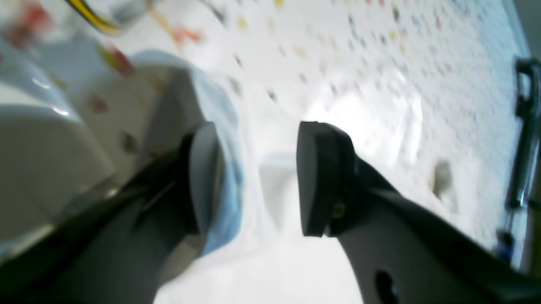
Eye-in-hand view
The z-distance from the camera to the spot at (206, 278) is 0.17 m.
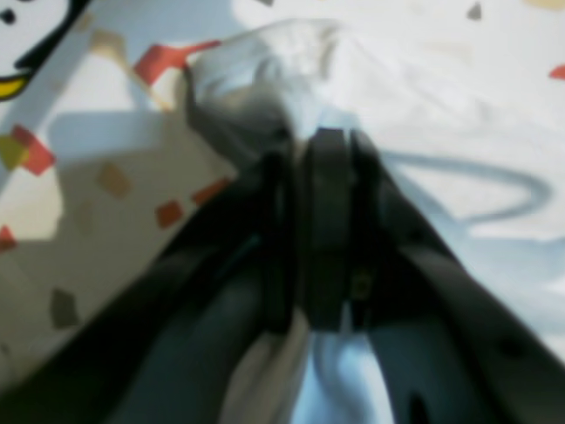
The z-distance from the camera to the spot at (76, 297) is 0.12 m.
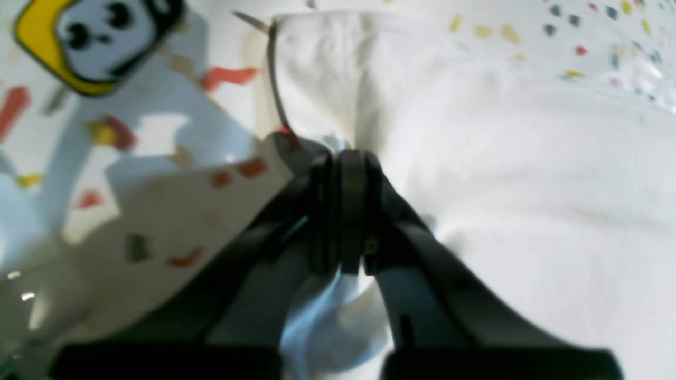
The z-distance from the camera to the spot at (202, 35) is 0.10 m.
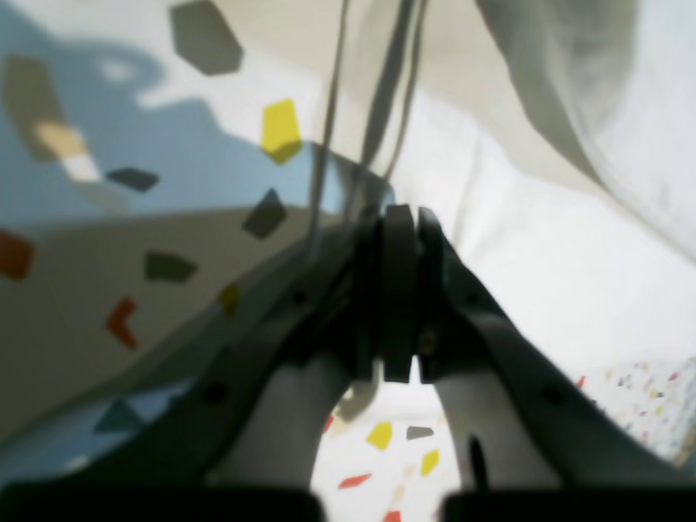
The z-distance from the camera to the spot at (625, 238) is 0.21 m.
